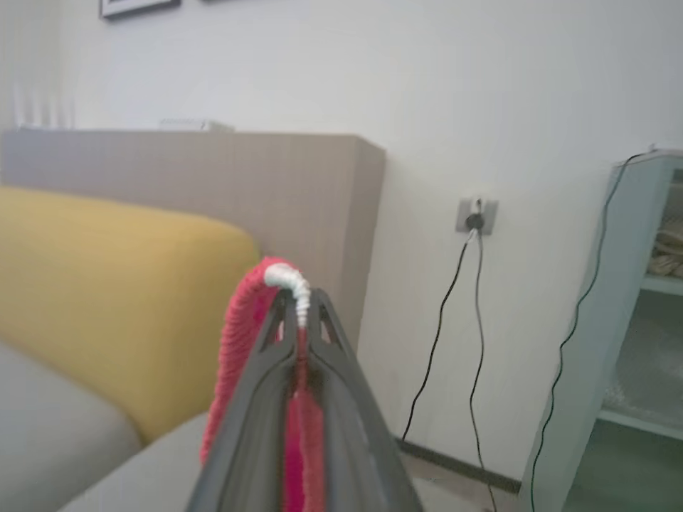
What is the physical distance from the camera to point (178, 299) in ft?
2.02

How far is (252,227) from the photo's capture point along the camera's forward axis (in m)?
0.87

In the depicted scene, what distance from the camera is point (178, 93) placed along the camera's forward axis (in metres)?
1.19

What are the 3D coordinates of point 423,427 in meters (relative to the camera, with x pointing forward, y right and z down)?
(1.076, 0.251, 0.526)

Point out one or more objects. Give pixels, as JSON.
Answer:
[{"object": "garment", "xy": [241, 321]}]

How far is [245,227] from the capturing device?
2.878 ft

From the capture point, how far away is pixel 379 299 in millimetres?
1053

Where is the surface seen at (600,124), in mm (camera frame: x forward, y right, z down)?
(838, 575, -293)

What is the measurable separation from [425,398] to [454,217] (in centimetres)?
54.1

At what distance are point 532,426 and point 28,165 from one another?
6.089 feet

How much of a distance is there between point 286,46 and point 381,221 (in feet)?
1.96

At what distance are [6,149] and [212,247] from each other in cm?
122.3

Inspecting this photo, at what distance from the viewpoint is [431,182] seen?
0.96 metres

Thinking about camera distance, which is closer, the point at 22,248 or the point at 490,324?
the point at 22,248

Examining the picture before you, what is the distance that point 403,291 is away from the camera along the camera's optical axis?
1.03m

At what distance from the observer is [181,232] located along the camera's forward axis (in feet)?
2.03

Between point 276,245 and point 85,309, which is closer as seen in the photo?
point 85,309

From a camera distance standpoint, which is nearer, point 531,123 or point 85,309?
point 85,309
